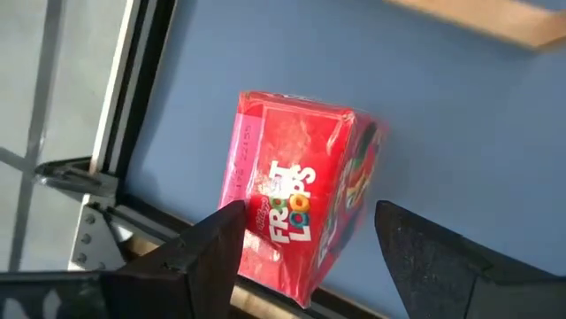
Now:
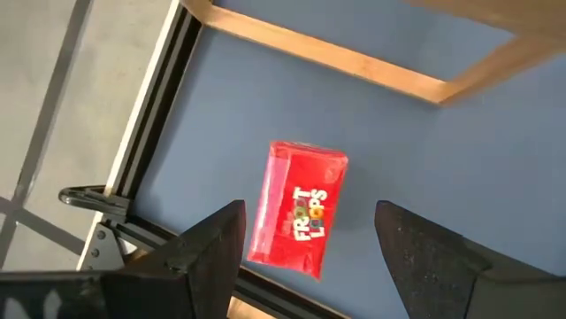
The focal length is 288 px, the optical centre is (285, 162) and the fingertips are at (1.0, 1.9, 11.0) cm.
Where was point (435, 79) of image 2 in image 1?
[536, 9]
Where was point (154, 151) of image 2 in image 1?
[143, 117]
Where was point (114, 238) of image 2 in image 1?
[106, 223]
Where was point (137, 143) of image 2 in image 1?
[121, 106]
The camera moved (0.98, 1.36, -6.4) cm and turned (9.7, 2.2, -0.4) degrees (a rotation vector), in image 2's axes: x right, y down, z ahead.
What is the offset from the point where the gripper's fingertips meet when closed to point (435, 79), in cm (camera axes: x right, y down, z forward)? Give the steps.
In image 1: (536, 9)
Lens distortion: small
Corrected for the turn = (536, 9) rotated by (-9.7, -2.2, 0.4) degrees = (502, 72)
Disparity in x = 502 - 435 = 67 px
Pixels from centre = 502 - 285 = 217 px
Depth = (focal length × move right - pixels from centre × move ahead) / disparity = (288 × 0.98 - 217 × (-6.4)) / 67 = (282.24 - (-1388.8)) / 67 = 1671.04 / 67 = 24.9 cm
Right of the camera = (x - centre x) × depth / focal length = (435 - 285) × 24.9 / 288 = 13.0 cm
Down from the camera = (y - centre y) × depth / focal length = (79 - 162) × 24.9 / 288 = -7.2 cm
From the fingertips = (right, down, depth) - fingertips = (13.0, -7.2, 24.9) - (1.0, 1.9, 11.0) = (12.0, -9.1, 13.9) cm
Between the fingers? no
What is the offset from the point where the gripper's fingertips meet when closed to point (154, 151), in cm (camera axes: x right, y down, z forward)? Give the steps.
In image 1: (143, 117)
Lens distortion: small
Corrected for the turn = (143, 117) rotated by (-9.7, -2.2, 0.4) degrees = (131, 165)
Disparity in x = 131 - 154 = -23 px
Pixels from centre = 131 - 285 = -154 px
Depth = (focal length × move right - pixels from centre × move ahead) / disparity = (288 × 0.98 - (-154) × (-6.4)) / (-23) = (282.24 - 985.6) / (-23) = -703.36 / (-23) = 30.6 cm
Right of the camera ≈ -14.1 cm
Down from the camera ≈ -1.1 cm
From the fingertips = (right, down, depth) - fingertips = (-14.1, -1.1, 30.6) - (1.0, 1.9, 11.0) = (-15.1, -3.0, 19.6) cm
Between the fingers? no
